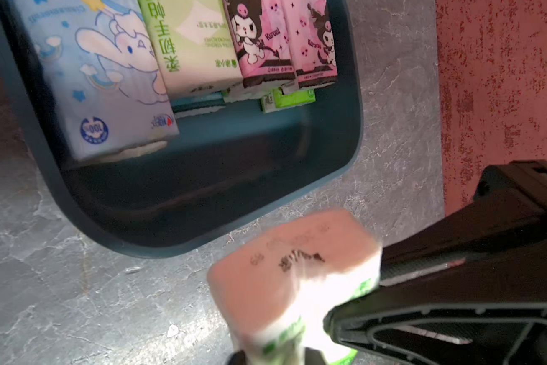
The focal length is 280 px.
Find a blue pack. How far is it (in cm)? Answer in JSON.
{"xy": [77, 9], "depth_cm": 12.0}
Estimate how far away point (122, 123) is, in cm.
13.2
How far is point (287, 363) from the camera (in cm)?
8.9
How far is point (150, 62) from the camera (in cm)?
14.3
